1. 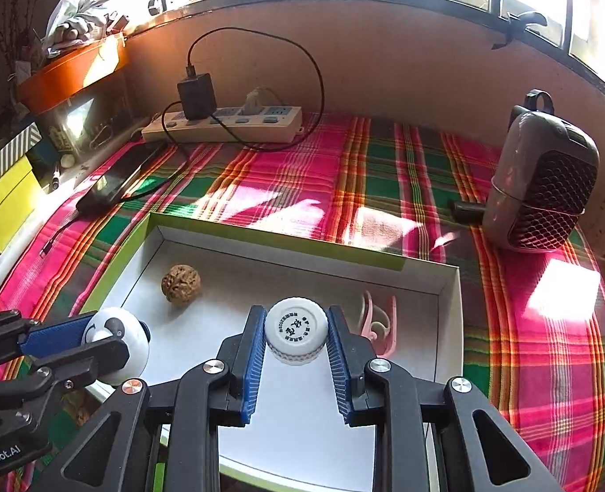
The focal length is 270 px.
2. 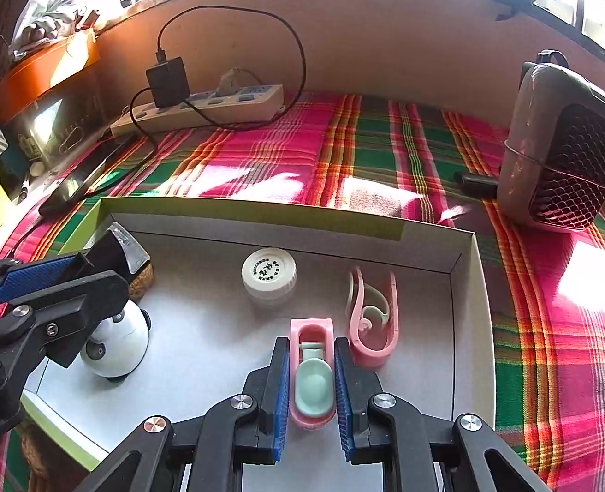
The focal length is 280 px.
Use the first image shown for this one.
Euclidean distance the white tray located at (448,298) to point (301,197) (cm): 16.4
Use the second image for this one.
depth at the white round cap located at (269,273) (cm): 13.4
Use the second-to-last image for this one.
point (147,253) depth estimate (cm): 20.8
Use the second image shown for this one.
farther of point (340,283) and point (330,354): point (340,283)
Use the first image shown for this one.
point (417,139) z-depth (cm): 34.7
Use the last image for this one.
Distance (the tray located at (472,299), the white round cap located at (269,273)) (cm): 9.8
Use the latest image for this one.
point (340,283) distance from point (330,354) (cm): 5.1
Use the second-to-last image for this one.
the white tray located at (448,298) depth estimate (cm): 16.0
